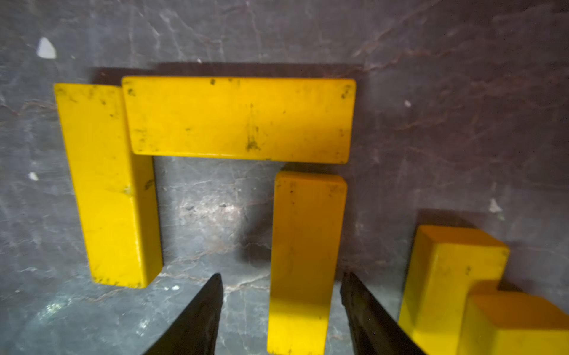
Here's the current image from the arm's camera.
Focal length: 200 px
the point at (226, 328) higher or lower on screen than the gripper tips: lower
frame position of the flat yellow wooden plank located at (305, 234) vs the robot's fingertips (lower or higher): higher
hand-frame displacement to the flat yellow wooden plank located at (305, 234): right: 0.010 m, up: 0.025 m, forward: 0.006 m
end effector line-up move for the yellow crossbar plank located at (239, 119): left: 0.017 m, up: 0.070 m
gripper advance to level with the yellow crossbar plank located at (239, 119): 0.018 m
